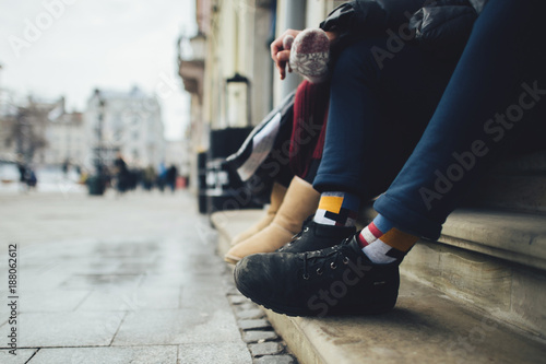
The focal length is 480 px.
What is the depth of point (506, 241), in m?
0.774
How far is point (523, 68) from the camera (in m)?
0.720
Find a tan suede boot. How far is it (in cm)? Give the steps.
Position in the image: (281, 222)
Edges: (234, 263), (315, 190)
Size in the image = sqrt((315 - 234)**2 + (263 - 190)**2) = 109 px
Real size ~ 25.8 cm
Distance from the camera = focal length * real size / size in the image = 480 * 25.8 / 109 = 113.6 cm
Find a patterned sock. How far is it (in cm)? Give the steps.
Position in the image: (384, 242)
Edges: (358, 236), (412, 246)
Size in the image = sqrt((412 - 358)**2 + (246 - 236)**2) = 55 px
Real size ~ 8.8 cm
Distance from the camera = focal length * real size / size in the image = 480 * 8.8 / 55 = 76.8 cm
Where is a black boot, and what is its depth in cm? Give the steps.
Position in the image: (319, 281)
Edges: (236, 279), (398, 285)
Size in the image = sqrt((398 - 236)**2 + (285 - 279)**2) = 162 px
Real size ~ 28.0 cm
Distance from the camera = focal length * real size / size in the image = 480 * 28.0 / 162 = 83.0 cm
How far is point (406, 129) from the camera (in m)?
0.956
